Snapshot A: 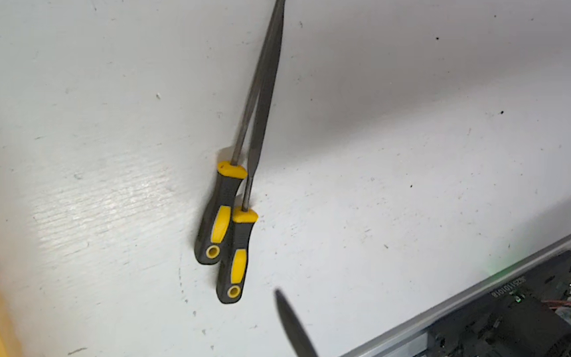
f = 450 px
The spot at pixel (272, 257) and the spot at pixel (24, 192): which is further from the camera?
the spot at pixel (272, 257)
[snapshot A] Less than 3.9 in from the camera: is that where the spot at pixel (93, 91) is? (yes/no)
no
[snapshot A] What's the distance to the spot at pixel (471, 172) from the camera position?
14.5 in
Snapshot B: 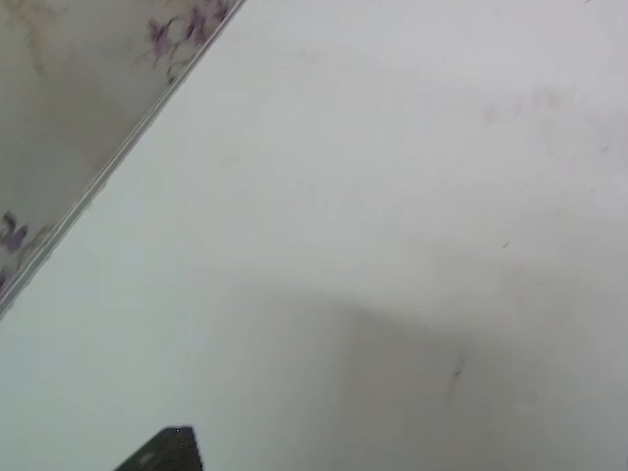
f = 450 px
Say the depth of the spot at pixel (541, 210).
7.2 in
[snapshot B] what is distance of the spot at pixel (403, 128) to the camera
8.8 in
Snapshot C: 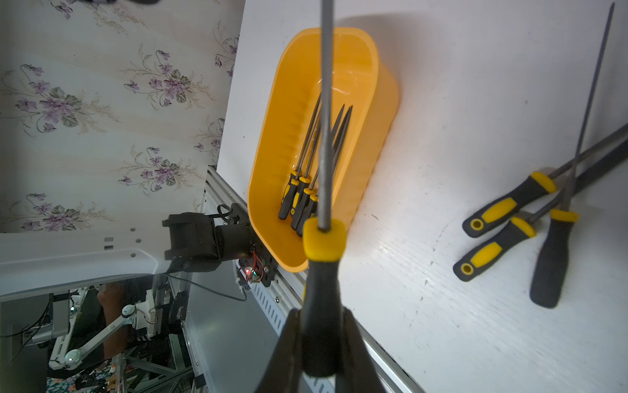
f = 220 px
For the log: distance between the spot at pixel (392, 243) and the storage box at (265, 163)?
8.1 in
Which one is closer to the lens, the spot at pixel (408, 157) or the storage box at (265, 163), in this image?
the spot at pixel (408, 157)
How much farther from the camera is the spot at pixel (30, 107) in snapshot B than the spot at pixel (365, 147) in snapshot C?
2.5 in
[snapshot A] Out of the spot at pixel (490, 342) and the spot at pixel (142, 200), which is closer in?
the spot at pixel (142, 200)
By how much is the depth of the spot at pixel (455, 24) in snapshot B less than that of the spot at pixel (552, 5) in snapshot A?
3.3 in
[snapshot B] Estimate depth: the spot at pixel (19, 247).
11.7 in
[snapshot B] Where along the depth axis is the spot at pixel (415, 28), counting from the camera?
10.0 in
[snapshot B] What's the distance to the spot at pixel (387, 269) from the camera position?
7.5 in
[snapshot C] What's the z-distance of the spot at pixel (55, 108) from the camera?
16.8 in
